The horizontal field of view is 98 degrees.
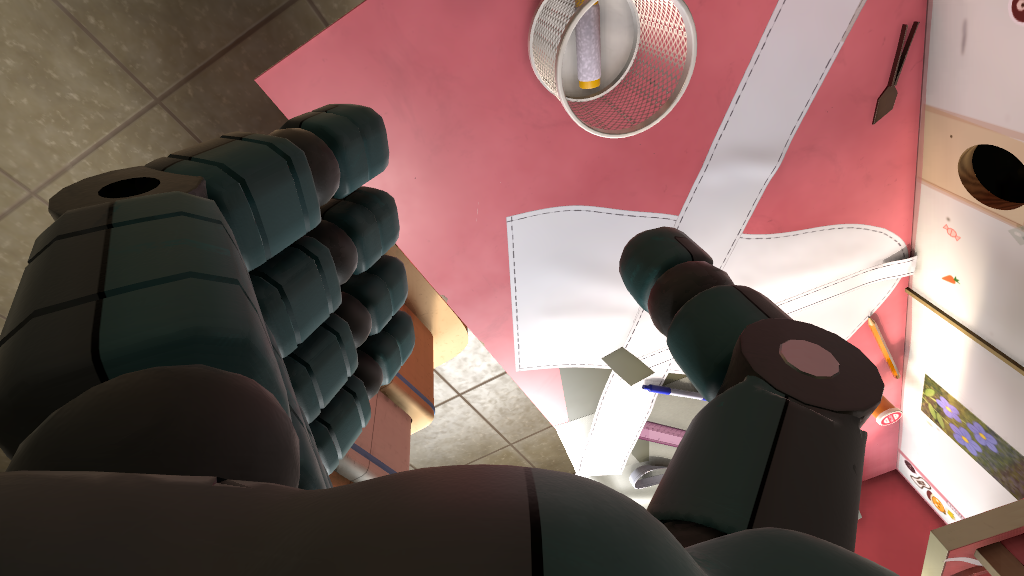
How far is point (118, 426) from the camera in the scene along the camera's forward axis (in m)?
0.043

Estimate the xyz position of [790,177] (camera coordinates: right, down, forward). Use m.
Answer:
(0.267, -0.106, 0.428)

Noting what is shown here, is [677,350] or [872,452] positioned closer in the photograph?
[677,350]

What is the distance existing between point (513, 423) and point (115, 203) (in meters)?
1.813

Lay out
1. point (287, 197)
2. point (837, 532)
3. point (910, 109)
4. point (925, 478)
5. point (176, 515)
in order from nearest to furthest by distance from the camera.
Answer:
point (176, 515), point (837, 532), point (287, 197), point (910, 109), point (925, 478)

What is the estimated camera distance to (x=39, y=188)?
1025 mm

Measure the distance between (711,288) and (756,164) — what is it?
1.126 feet

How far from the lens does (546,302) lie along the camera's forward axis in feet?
1.563

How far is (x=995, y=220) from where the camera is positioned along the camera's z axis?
388 millimetres

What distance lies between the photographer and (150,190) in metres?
0.093

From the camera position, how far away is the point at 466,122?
35.4 cm

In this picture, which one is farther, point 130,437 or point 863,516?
point 863,516

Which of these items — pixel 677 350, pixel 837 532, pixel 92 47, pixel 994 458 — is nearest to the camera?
pixel 837 532

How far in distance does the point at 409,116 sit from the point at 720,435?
325 millimetres

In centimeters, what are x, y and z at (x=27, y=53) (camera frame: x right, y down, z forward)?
(-95.3, -46.1, 87.6)

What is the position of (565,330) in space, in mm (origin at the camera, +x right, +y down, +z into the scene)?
(61, 48, 505)

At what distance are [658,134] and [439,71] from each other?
0.622 ft

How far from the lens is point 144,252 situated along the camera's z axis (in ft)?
0.212

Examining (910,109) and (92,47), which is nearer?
(910,109)

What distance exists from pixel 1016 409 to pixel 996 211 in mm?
249

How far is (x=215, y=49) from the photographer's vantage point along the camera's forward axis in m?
0.916

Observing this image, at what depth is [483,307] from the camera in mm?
468

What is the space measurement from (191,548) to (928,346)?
0.769 meters
